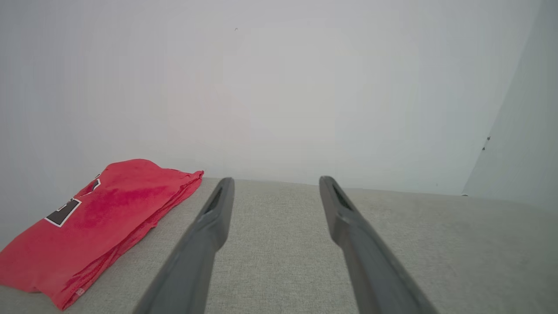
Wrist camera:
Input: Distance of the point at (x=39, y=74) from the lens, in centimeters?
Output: 53.6 centimeters
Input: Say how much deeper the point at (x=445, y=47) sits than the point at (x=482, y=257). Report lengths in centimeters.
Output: 24.5 centimeters
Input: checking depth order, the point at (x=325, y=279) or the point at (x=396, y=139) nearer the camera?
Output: The point at (x=325, y=279)
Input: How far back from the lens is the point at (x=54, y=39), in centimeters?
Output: 51.3 centimeters
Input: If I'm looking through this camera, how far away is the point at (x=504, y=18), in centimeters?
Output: 52.9 centimeters
